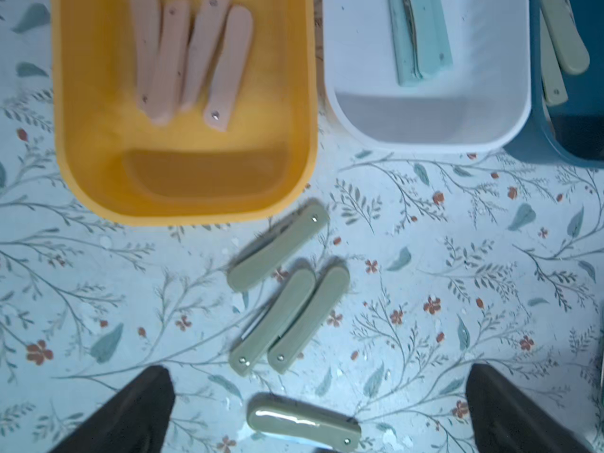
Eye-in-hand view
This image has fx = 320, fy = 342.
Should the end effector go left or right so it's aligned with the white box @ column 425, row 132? right
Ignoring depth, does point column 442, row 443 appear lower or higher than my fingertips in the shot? lower
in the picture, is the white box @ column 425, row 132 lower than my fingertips no
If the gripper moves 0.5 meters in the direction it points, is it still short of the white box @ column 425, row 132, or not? no
